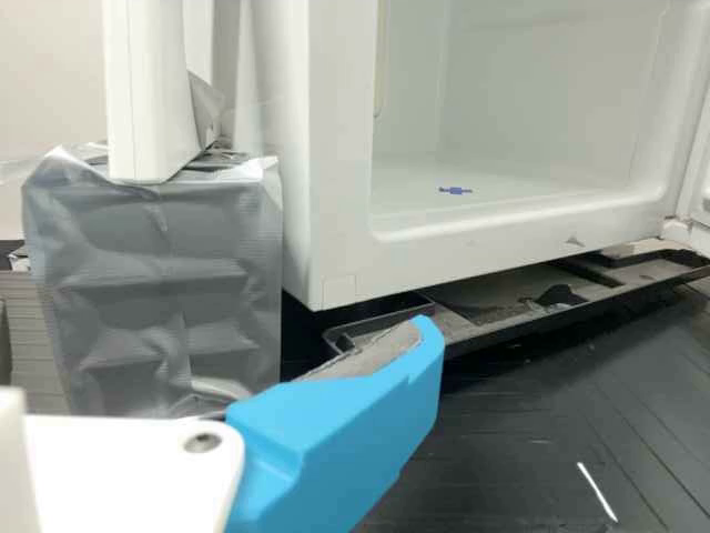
**distance from the surface at column 413, row 50 to the surface at column 677, row 22 in cm? Digits only.**
23.7

**distance from the surface at column 483, row 382 to the surface at column 559, row 24 in cm? Digits only.**
31.1

**distance from the surface at column 90, row 218 to the surface at column 496, row 134 in cm? Digits only.**
37.5

**How far back from the lens is the surface at column 272, row 43 in cm? Digits only.**
23.0

**Could you figure out which of the surface at column 677, row 22 and the surface at column 496, row 134 is farther away?**
surface at column 496, row 134

**Give me the range from the camera to the surface at column 413, row 50. [cm] Digits only.**
49.6

**Measured from the camera, is the surface at column 559, row 24 farther than the surface at column 90, row 218?**
yes

**What's the camera's distance to the surface at column 483, row 382 in cm? Digits only.**
25.5

